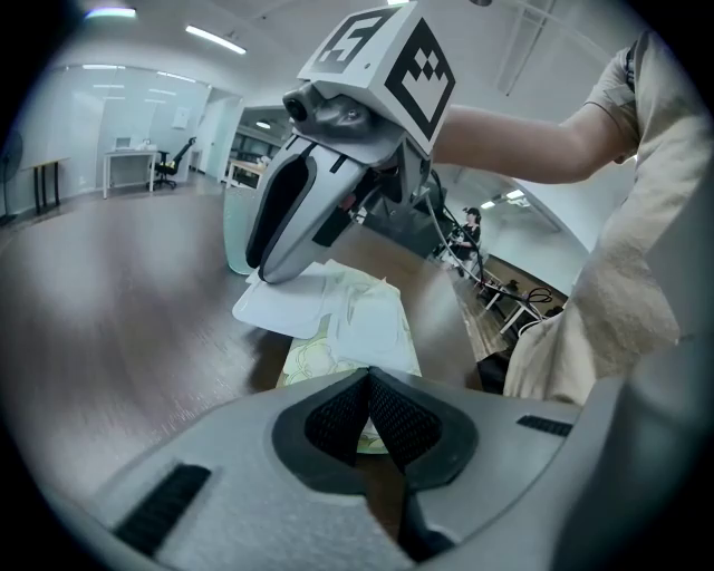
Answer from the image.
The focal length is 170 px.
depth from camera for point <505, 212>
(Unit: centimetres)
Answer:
411.4 cm
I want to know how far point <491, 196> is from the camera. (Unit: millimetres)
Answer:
4051 mm
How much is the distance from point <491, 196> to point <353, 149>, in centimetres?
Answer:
616.1 cm
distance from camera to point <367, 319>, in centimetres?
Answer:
13.3 cm
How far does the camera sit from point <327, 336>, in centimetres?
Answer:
11.8 cm
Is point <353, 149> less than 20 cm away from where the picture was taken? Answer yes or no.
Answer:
yes
